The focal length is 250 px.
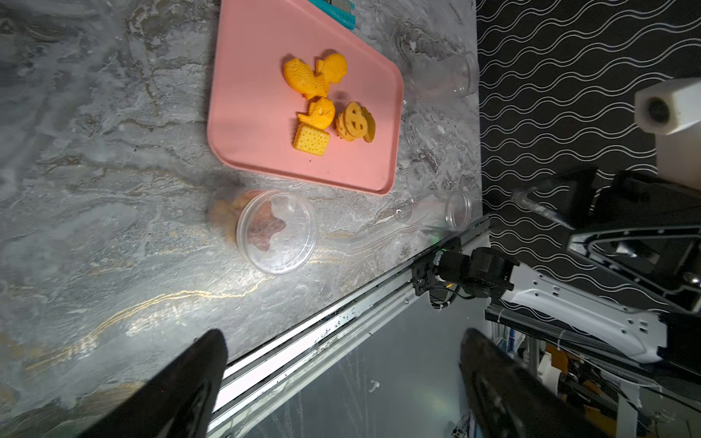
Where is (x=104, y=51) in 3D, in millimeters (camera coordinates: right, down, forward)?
(-211, -128, 214)

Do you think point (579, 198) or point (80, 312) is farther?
point (579, 198)

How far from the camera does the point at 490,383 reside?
3.04 inches

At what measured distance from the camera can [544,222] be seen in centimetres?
65.1

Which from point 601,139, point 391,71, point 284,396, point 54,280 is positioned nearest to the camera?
point 54,280

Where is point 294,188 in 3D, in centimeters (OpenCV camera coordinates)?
(-6.8, -2.4, 33.4)

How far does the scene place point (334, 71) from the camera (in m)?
0.343

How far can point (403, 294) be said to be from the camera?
497mm

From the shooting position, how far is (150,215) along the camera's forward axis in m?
0.240

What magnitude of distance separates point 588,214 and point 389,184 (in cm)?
26.2

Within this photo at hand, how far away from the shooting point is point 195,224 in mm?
264

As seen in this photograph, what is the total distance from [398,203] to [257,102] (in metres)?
0.296

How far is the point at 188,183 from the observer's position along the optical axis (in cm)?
25.8

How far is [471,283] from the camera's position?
1.617 ft

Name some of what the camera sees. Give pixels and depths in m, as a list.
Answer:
- tray (247,114): 0.289 m

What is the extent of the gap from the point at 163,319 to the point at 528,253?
0.833 meters

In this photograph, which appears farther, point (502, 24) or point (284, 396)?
point (502, 24)

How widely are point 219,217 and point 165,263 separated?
2.59 inches
